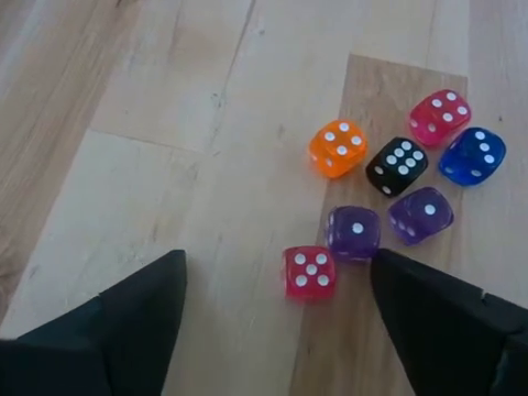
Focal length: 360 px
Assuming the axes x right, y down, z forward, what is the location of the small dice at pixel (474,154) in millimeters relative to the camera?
[70, -15, 111]
